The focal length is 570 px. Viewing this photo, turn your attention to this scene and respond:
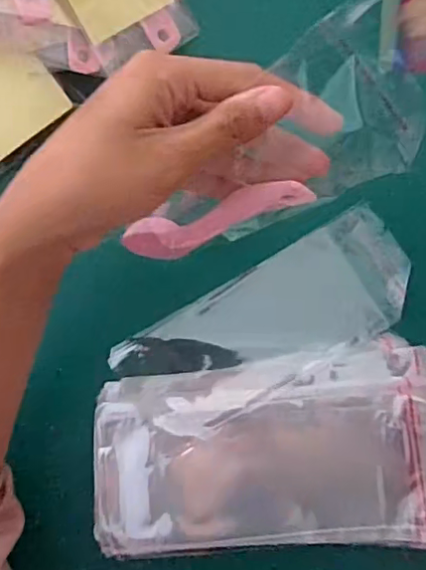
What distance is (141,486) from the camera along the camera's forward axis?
1.046ft

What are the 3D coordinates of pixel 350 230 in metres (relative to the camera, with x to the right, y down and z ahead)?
(0.083, -0.034, 0.348)

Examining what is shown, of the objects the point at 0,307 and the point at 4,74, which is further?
the point at 4,74

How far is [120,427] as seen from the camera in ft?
1.058

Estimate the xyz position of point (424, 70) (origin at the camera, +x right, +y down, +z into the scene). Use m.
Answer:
(0.076, -0.077, 0.204)

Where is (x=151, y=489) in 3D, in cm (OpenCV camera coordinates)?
(-3.4, 11.3, 32.0)

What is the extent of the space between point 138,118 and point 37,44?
0.161 meters

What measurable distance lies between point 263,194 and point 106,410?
15.7cm

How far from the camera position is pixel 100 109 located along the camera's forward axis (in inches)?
8.26

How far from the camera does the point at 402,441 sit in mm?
316

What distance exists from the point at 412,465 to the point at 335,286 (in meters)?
0.106

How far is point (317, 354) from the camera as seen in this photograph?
1.117 feet

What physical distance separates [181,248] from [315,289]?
0.098m

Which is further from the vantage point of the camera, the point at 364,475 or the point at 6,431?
the point at 364,475

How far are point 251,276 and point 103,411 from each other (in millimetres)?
119

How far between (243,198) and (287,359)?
11.6 cm

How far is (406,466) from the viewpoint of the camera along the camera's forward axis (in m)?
0.315

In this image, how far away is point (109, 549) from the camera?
319 millimetres

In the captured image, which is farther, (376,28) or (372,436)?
(372,436)

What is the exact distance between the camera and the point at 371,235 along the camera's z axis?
0.346 metres

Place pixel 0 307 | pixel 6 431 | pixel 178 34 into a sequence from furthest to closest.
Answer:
pixel 178 34 > pixel 6 431 > pixel 0 307

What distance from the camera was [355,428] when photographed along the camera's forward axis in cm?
32.2

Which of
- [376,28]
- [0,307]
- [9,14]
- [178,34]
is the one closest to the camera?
[376,28]
